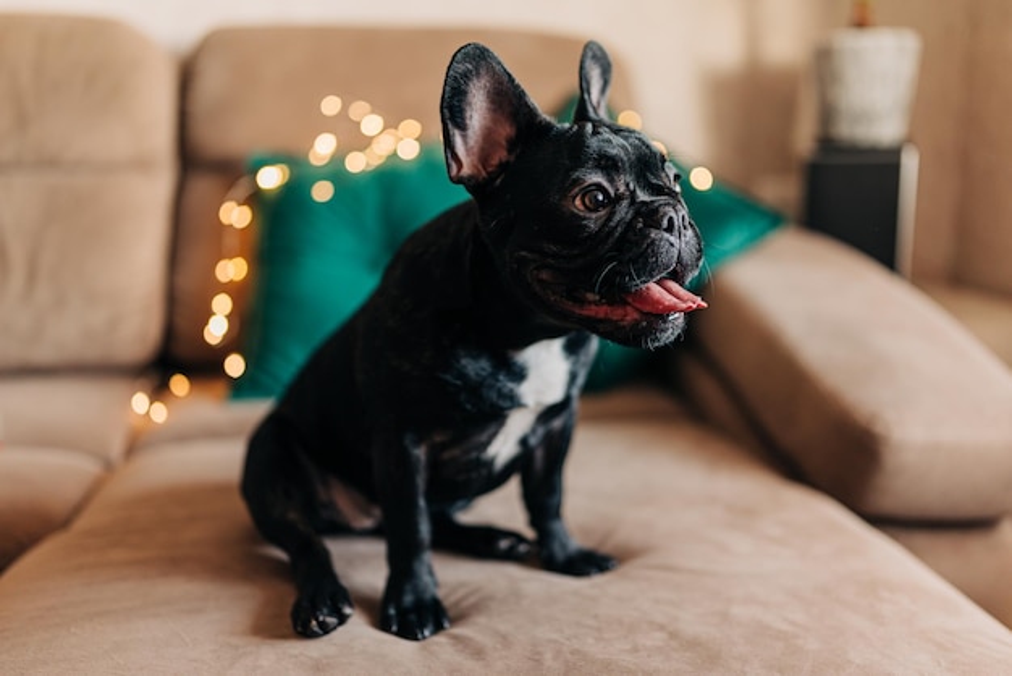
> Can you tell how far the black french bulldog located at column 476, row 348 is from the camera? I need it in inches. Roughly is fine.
42
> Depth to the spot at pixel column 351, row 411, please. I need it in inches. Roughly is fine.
45
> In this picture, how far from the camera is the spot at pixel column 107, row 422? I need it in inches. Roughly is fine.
57
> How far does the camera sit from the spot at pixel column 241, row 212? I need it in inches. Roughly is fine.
63
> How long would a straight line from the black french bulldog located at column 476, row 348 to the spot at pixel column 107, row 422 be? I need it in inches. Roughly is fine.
21
